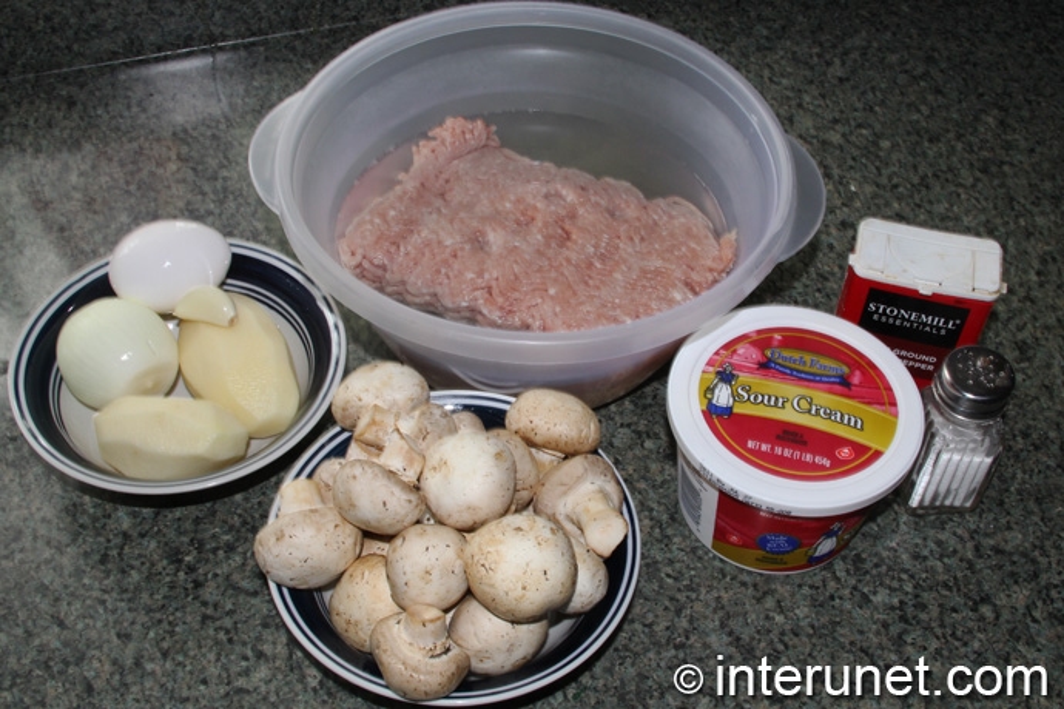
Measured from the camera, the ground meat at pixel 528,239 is 813 millimetres away.
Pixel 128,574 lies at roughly 757 millimetres from the camera.
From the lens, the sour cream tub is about 708 millimetres away.
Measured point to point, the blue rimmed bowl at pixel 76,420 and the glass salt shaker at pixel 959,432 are 420 millimetres apart.
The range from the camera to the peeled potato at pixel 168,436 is 726 millimetres.
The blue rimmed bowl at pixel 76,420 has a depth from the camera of 771 millimetres.
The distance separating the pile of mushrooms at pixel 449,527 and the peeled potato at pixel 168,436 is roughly 144 millimetres.
